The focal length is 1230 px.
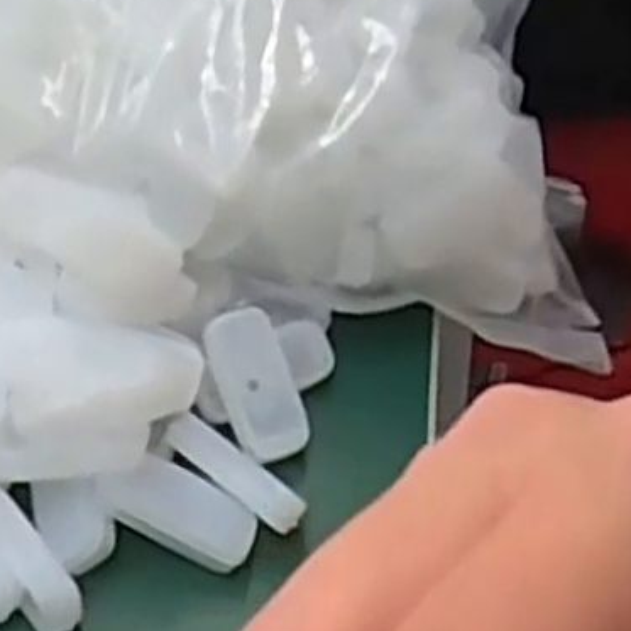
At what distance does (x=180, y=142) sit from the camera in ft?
1.132

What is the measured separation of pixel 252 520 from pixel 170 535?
0.071 ft

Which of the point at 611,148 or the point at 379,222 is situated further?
the point at 611,148

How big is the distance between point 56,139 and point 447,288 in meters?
0.125

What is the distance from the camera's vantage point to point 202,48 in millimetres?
344

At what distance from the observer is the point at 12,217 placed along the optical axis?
12.66 inches

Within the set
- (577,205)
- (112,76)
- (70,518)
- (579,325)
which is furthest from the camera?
(577,205)

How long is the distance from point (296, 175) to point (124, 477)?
101 mm

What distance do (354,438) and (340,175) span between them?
0.078 metres

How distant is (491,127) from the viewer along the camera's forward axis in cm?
37.6

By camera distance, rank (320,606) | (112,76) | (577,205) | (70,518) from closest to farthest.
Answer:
(320,606) → (70,518) → (112,76) → (577,205)

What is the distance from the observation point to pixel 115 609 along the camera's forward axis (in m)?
0.306

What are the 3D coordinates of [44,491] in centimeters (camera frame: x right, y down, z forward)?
(-6.9, 4.5, 31.0)

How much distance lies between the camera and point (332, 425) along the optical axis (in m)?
0.366

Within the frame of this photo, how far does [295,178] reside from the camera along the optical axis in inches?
13.74

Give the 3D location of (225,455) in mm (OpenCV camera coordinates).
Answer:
(-24, 38, 329)

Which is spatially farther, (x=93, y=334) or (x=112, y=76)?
(x=112, y=76)

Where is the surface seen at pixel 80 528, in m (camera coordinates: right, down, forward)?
(-0.060, 0.054, 0.309)

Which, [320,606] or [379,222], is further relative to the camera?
[379,222]

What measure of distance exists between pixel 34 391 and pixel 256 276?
3.32 inches

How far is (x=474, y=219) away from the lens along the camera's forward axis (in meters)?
0.373

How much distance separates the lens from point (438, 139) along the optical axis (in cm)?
36.7

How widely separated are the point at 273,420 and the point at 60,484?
6.4 centimetres
